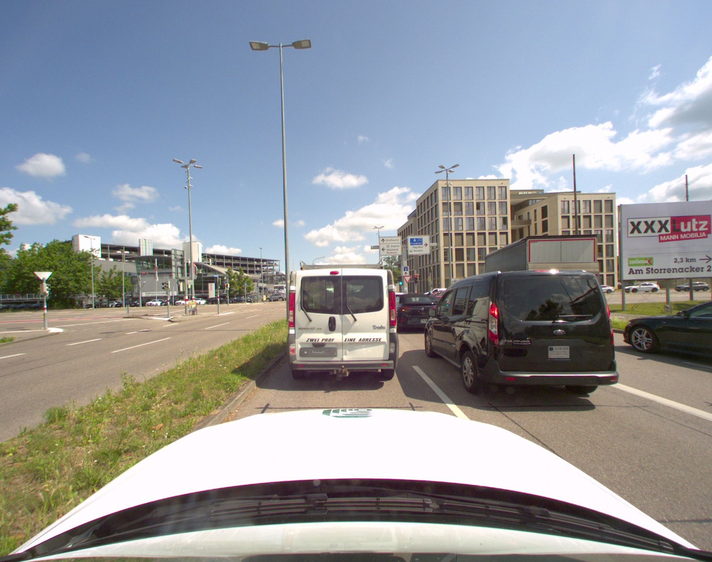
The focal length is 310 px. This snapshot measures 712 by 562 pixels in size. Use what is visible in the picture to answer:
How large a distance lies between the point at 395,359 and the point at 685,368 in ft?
19.2

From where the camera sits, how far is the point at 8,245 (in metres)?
21.1

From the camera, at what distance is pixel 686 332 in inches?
267

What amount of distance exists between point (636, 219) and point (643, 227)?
567 mm

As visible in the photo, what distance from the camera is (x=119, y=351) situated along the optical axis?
8.90 metres

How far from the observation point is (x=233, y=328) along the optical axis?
14.1m

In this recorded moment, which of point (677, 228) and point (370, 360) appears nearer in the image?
point (370, 360)

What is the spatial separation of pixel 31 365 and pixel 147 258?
252ft

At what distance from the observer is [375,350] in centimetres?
494

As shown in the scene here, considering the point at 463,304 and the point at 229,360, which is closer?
the point at 463,304

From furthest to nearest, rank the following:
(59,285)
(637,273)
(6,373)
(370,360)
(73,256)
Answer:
(73,256), (59,285), (637,273), (6,373), (370,360)

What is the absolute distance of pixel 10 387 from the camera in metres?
5.30

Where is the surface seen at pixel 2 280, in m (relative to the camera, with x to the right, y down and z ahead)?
(-63.80, -0.03, 52.31)

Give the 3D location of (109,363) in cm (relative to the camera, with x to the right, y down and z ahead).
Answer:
(-609, 200, 718)

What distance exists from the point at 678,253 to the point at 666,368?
1710 centimetres

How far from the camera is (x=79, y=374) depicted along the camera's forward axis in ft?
19.7

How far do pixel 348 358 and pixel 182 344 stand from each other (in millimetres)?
7343

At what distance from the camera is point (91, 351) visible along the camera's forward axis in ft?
30.0

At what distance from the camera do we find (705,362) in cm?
662

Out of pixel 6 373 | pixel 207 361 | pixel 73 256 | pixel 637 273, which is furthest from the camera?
pixel 73 256

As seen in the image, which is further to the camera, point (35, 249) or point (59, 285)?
point (35, 249)

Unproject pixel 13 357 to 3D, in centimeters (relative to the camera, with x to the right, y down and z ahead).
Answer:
(-1038, 230, 868)

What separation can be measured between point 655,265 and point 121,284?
67553 mm
